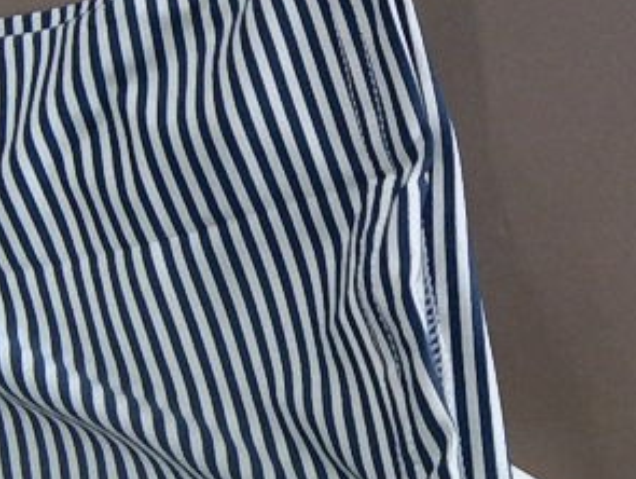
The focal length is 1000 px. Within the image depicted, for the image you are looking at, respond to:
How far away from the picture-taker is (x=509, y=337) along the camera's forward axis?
27.9 centimetres

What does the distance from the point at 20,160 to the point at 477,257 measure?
0.139m

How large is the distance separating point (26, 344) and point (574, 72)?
0.180m

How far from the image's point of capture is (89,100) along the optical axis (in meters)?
0.300

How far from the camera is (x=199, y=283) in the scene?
0.971ft

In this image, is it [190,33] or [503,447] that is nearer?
[503,447]

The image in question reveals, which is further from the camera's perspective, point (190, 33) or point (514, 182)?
point (190, 33)

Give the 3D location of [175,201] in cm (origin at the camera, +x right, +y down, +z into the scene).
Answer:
(-4.1, -1.1, 29.5)

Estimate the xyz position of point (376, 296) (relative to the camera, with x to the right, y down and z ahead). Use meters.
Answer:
(0.016, 0.016, 0.270)

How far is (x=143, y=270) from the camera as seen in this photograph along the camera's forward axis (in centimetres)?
30.0

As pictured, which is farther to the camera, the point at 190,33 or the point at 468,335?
the point at 190,33

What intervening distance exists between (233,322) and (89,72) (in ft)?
0.279

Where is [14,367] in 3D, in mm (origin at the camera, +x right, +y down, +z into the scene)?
(-89, 38, 304)

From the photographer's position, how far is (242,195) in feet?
0.950

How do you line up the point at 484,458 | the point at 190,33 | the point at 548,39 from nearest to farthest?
the point at 484,458 < the point at 548,39 < the point at 190,33

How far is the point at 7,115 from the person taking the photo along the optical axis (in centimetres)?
31.2

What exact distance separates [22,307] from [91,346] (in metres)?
0.025

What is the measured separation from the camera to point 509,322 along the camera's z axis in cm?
27.9

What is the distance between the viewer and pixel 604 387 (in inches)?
10.69

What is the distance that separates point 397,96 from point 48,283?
120mm

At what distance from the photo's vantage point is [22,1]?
0.323 metres

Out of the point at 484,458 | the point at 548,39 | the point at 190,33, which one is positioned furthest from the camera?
the point at 190,33

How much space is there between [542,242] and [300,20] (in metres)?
0.093
